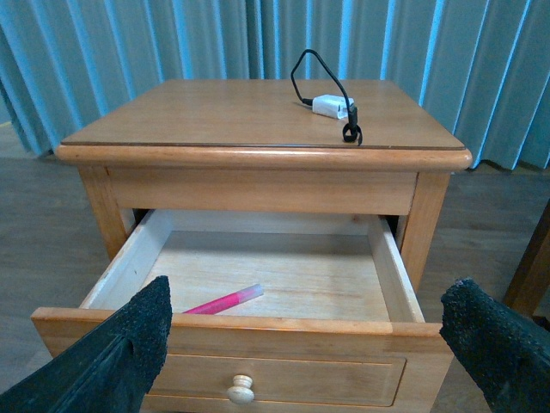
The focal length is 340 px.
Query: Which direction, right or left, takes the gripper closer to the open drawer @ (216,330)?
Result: left
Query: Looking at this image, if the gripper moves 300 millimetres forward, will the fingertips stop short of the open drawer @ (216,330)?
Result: nope
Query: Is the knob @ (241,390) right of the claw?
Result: nope
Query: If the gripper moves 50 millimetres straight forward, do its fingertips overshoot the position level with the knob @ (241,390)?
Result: nope
